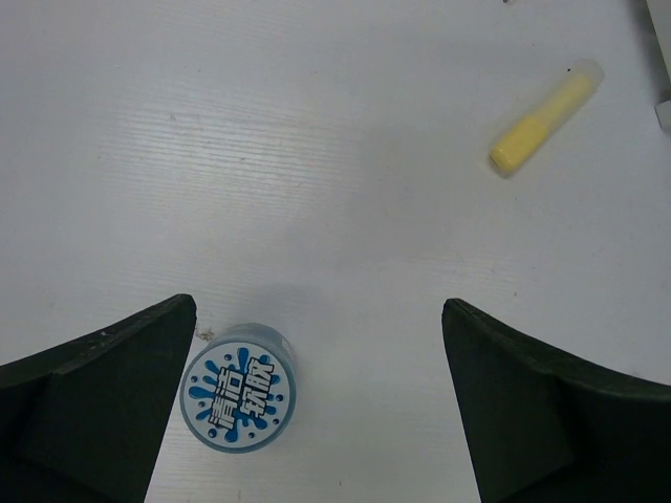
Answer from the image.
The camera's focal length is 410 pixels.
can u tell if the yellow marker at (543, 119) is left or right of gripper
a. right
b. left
a. right
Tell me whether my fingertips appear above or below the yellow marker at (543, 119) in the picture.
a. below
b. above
a. below
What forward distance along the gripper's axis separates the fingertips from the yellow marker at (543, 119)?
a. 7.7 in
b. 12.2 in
a. 7.7 in
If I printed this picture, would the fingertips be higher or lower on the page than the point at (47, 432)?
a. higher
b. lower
a. higher
